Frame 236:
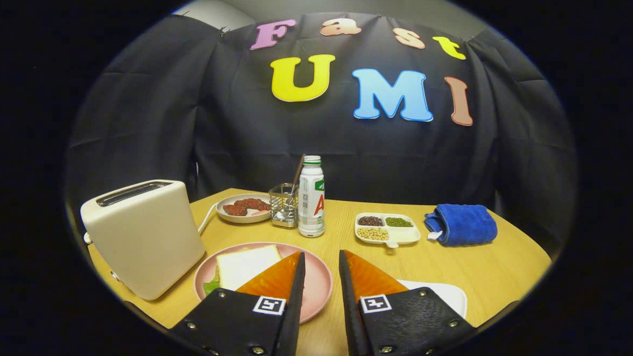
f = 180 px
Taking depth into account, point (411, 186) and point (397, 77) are 23.1 inches apart.
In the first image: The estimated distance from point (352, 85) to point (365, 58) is 8.0 inches.
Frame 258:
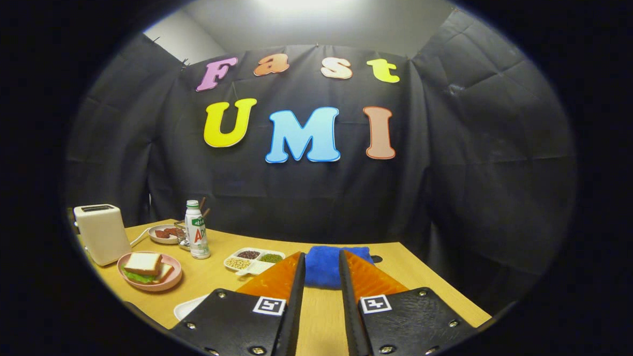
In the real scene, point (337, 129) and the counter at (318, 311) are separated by 31.5 inches, point to point.
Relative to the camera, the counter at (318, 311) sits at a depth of 9.0 inches.
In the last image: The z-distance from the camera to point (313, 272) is 12.4 inches.
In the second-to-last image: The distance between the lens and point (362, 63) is 25.2 inches.
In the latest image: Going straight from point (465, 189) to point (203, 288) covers 39.4 inches.
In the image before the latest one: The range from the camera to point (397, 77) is 24.5 inches.
